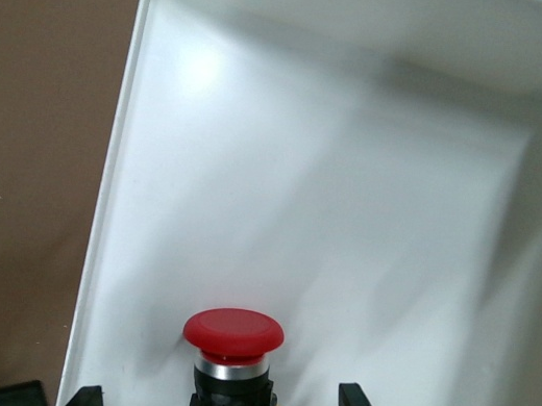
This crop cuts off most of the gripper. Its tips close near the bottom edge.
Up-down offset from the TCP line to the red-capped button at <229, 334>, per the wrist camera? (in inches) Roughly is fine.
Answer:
Up by 1 in.
